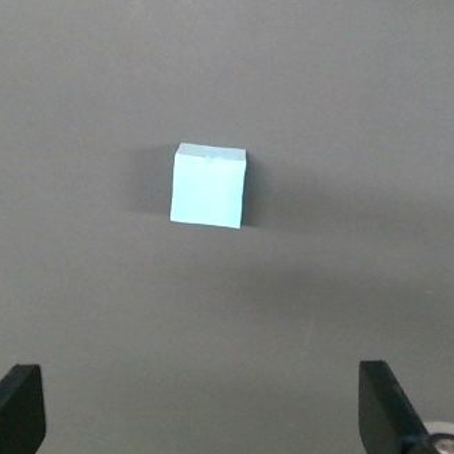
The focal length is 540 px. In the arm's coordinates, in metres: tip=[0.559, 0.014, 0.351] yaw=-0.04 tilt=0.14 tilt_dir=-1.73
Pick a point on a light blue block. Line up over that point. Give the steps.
Light blue block: pixel (210, 173)
Where the gripper would land: (230, 190)
Error right in the image ≈ -0.016 m
Error up in the image ≈ 0.014 m
Image right, in the arm's axes = (cos(yaw), sin(yaw)) = (cos(-0.04), sin(-0.04)) = (0.999, -0.040)
Image up, in the arm's axes = (-sin(yaw), cos(yaw)) = (0.040, 0.999)
Move = error right × image right + error up × image up = -0.016 × (0.999, -0.040) + 0.014 × (0.040, 0.999) = (-0.015, 0.015) m
Target = tip + move = (0.559, 0.014) + (-0.015, 0.015) = (0.544, 0.029) m
Length of the move = √((-0.015)² + 0.015²) = 0.021 m
Lined up already (within 0.02 m)? 0.021 ≥ 0.02, so no
